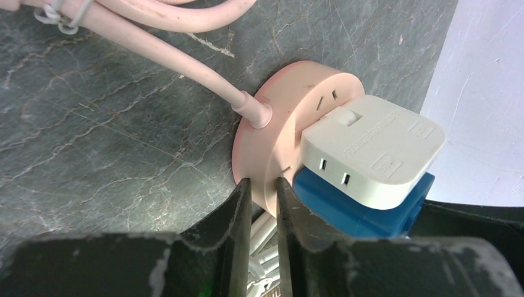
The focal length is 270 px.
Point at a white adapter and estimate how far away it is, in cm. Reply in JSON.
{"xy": [371, 149], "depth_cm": 12.7}
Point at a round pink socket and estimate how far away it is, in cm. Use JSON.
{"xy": [290, 118], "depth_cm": 13.3}
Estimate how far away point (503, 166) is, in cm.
41.4
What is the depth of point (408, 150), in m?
0.13
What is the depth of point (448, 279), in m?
0.03
